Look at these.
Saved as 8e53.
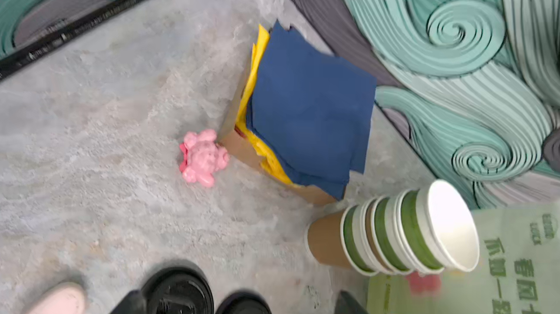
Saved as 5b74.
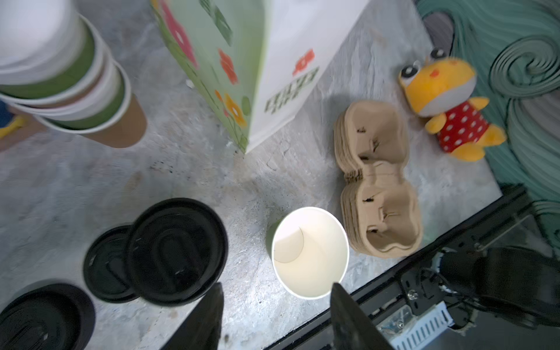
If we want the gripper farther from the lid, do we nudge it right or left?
right
